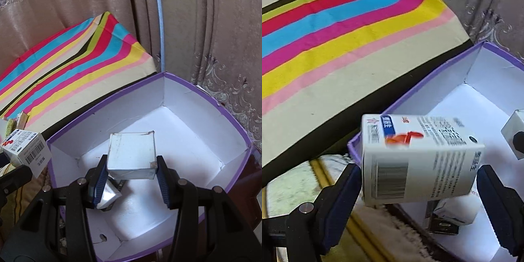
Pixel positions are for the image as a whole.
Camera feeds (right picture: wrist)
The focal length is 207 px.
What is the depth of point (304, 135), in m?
0.191
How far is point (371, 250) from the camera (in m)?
0.108
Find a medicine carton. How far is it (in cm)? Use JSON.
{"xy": [419, 156], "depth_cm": 9.8}
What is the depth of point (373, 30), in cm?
31.4
